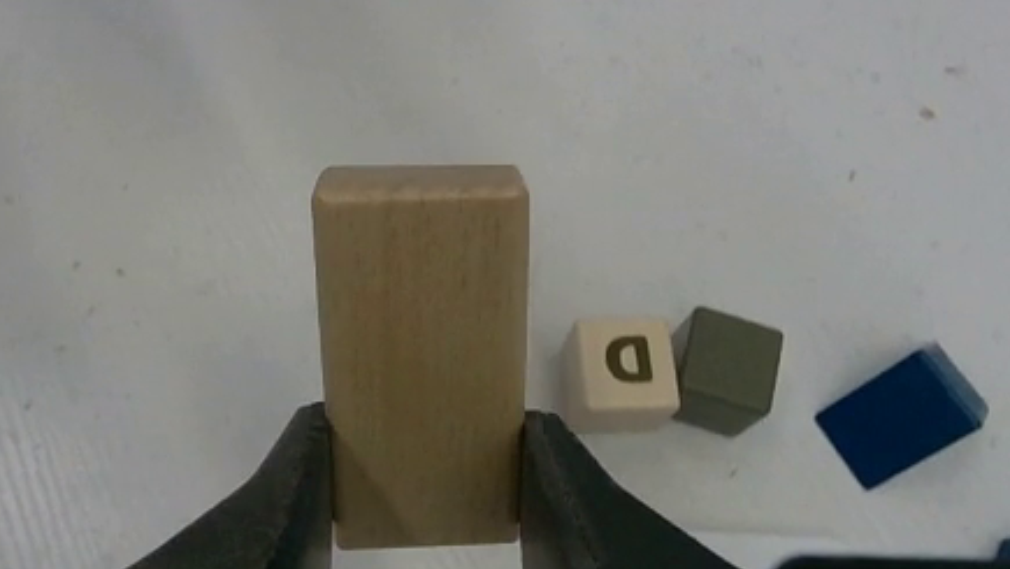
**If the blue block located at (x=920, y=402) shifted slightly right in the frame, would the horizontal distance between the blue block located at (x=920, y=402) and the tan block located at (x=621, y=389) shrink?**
no

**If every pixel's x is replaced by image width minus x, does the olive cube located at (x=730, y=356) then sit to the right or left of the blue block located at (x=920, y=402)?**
right

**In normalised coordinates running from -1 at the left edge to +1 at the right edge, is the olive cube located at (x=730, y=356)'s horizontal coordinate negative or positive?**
positive

